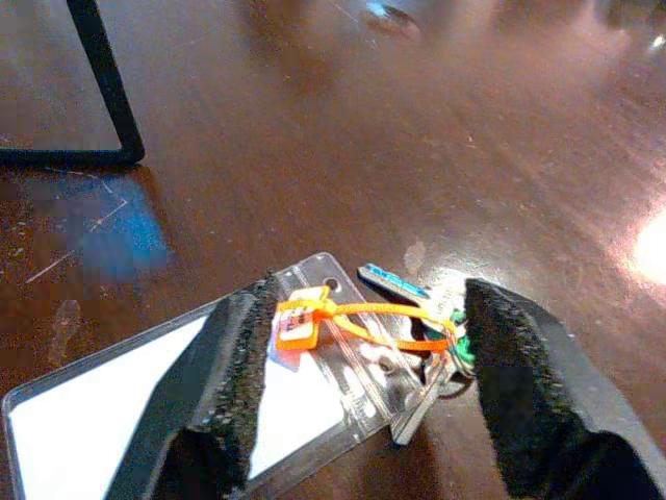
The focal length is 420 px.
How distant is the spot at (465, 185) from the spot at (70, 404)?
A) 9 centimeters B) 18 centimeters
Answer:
B
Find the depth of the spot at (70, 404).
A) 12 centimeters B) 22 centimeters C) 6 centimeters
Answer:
A
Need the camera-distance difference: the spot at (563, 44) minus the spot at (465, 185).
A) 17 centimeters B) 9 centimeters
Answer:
B
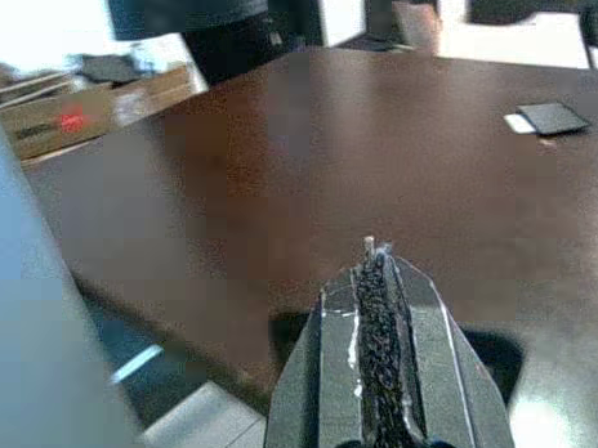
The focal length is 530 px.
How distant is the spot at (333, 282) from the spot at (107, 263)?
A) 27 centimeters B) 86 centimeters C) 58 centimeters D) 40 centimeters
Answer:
D
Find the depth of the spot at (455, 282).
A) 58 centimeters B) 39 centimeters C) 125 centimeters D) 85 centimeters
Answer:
B
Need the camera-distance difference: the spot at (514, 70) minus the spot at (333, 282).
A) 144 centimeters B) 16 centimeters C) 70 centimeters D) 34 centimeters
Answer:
C
